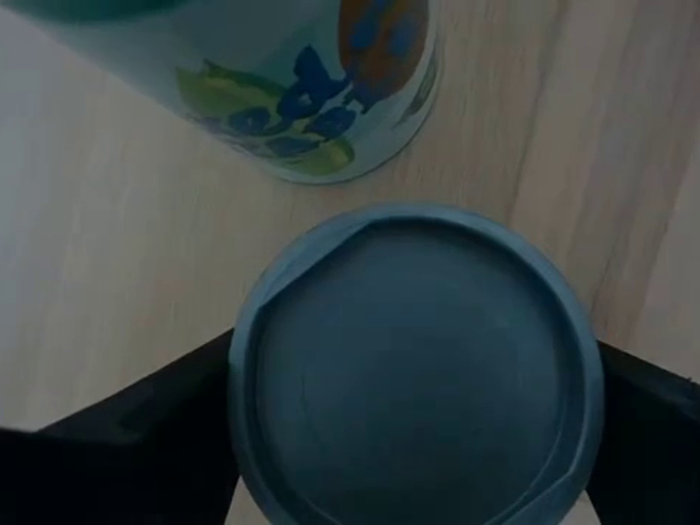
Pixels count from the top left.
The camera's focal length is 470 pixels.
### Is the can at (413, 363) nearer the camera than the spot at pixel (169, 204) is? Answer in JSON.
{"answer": true}

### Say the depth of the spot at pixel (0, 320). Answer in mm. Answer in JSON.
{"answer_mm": 139}

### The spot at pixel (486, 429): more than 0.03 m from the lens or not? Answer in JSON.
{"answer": true}

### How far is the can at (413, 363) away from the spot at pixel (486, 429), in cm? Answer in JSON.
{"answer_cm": 1.7}

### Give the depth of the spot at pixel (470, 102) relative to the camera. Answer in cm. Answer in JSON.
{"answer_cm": 11.9}

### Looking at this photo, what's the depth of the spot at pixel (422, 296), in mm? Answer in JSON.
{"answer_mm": 85}

